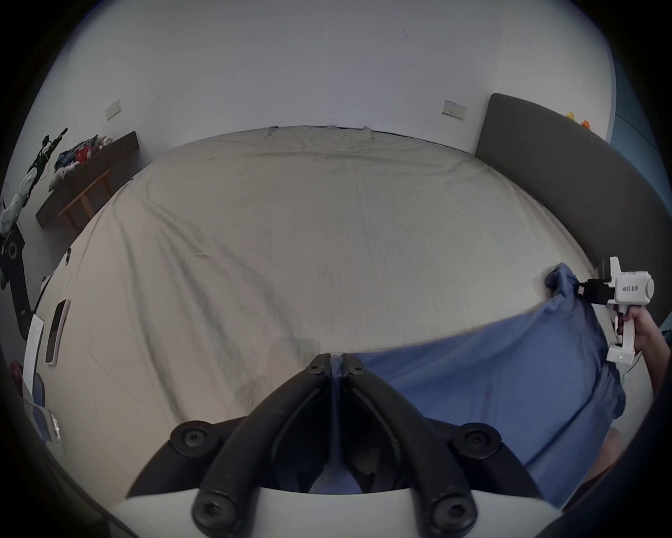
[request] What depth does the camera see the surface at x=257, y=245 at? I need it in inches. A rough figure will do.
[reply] 10 in
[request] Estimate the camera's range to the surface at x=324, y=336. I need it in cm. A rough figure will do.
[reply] 19 cm
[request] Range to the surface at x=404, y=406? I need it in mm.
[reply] 61 mm
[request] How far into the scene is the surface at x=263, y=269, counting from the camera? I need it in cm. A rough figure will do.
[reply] 24 cm
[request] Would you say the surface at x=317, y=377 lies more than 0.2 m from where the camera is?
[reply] no
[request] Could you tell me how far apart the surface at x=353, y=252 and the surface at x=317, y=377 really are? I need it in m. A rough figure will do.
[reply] 0.20 m
